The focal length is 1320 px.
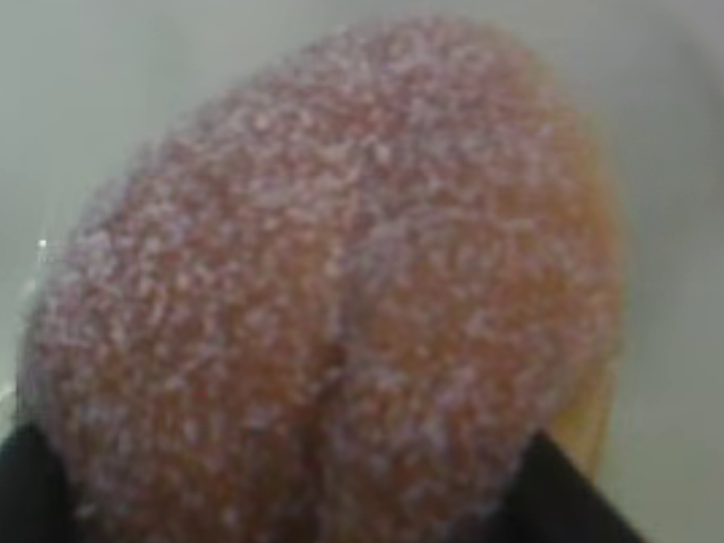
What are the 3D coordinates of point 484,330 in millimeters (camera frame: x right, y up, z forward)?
(10, -5, 105)

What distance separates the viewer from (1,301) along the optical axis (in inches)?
10.70

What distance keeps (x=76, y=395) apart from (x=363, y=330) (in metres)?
0.023

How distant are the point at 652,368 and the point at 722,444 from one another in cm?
1.8

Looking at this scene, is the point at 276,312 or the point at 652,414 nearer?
the point at 276,312

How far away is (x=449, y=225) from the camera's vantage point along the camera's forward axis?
109 millimetres

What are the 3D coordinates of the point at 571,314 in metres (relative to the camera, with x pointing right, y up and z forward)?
(0.017, -0.003, 0.111)

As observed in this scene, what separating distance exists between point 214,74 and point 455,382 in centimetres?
16.5

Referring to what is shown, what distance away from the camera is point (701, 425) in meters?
0.243

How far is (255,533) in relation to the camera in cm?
9.6

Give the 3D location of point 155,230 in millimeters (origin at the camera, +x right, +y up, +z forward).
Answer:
(-17, 3, 105)

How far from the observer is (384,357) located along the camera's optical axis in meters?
0.101

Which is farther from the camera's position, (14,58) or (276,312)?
(14,58)

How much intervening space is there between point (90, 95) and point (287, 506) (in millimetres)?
173

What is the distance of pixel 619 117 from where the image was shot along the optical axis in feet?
0.777

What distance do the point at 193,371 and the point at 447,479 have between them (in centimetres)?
2.1

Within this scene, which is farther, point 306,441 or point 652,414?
point 652,414

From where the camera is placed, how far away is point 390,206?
10.9 centimetres

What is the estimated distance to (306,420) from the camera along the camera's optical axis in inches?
3.88

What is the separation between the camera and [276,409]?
98 mm
